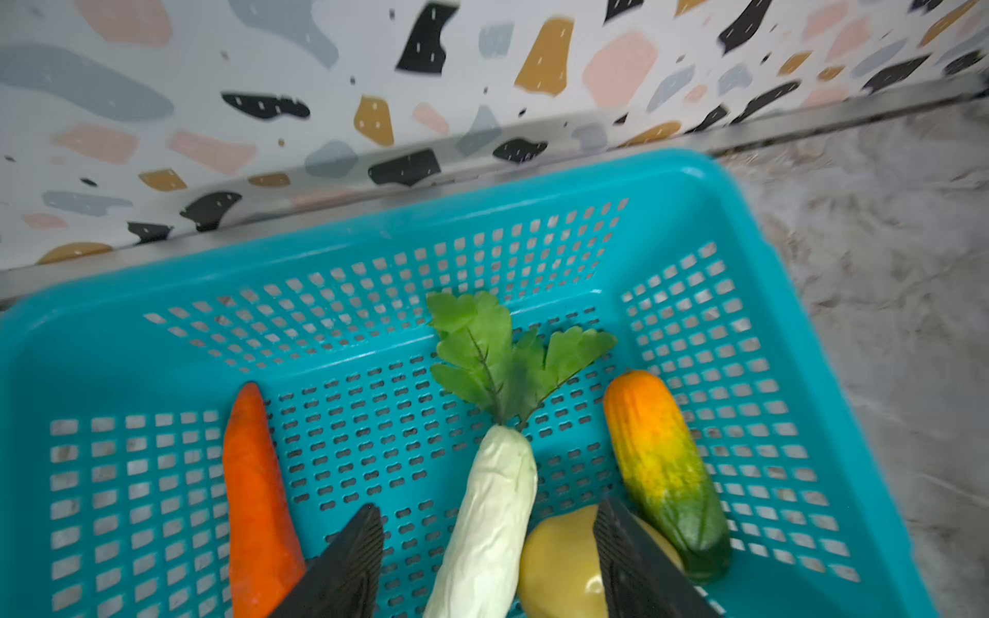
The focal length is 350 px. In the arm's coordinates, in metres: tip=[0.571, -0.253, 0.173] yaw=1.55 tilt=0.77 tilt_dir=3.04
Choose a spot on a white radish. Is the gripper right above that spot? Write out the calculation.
White radish: pixel (493, 513)
Where the gripper would land: (469, 480)
Gap right in the image ≈ 0.012 m
Gap up in the image ≈ -0.015 m
Image right, in the arm's axes = (cos(yaw), sin(yaw)) = (cos(1.55), sin(1.55)) = (0.021, 1.000)
Image up, in the arm's axes = (-sin(yaw), cos(yaw)) = (-1.000, 0.021)
Move = gap right · image right + gap up · image up = 0.012 · (0.021, 1.000) + (-0.015) · (-1.000, 0.021) = (0.015, 0.012) m
New position = tip + move = (0.571, -0.253) + (0.015, 0.012) = (0.586, -0.241) m
Distance to move = √(0.015² + 0.012²) = 0.019 m
Lined up (within 0.02 m)? 0.019 < 0.02, so yes
